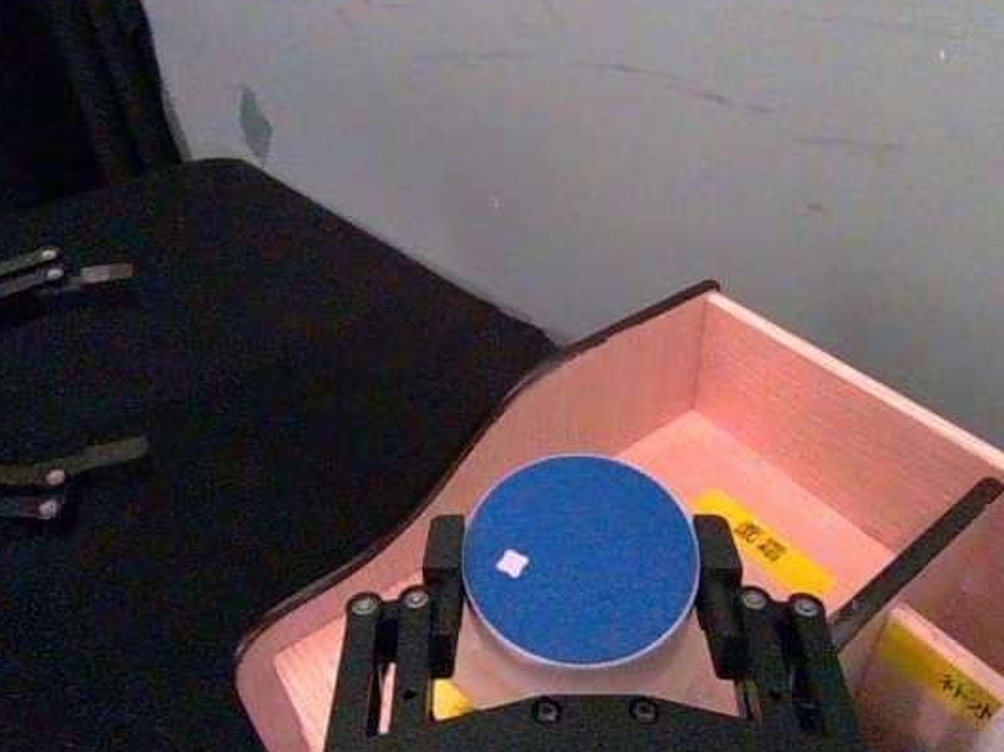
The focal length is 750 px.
I'd like to know the width of the round blue lid.
(1) 30 mm (2) 45 mm

(2)

Which is the more faraway one, the yellow label at (x=758, y=542) or the round blue lid?
(1) the yellow label (2) the round blue lid

(1)

dist the yellow label at (x=758, y=542) to the round blue lid at (x=580, y=548)?
(1) 11 mm (2) 117 mm (3) 54 mm (4) 25 mm

(2)

